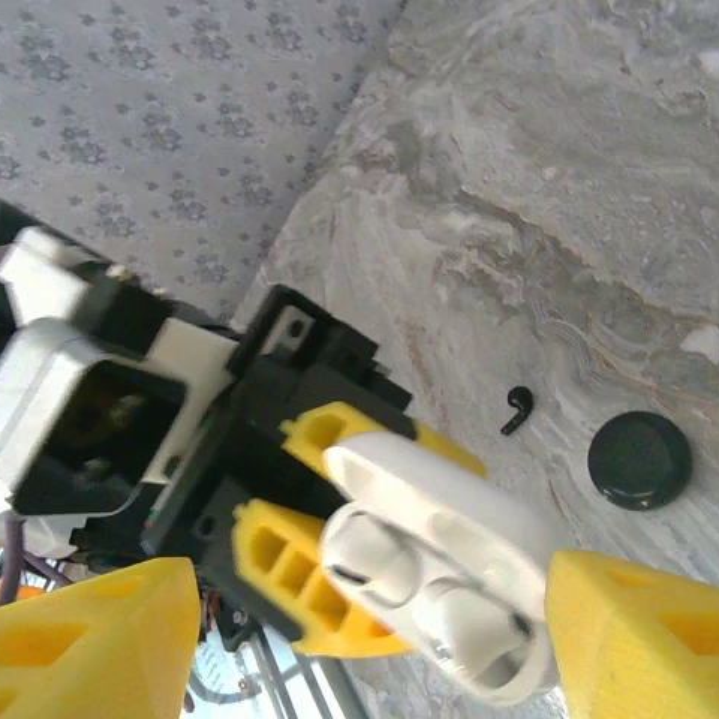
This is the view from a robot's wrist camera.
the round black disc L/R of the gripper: right
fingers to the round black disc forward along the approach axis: 16.3 cm
